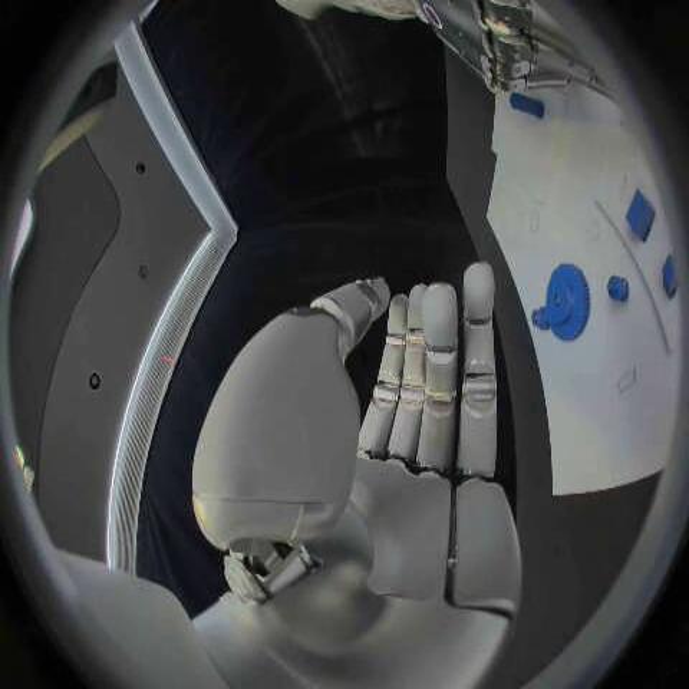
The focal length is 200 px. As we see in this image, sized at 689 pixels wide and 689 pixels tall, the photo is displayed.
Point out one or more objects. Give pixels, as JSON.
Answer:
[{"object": "blue gear", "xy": [566, 300]}]

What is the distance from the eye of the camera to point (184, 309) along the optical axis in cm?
105.6
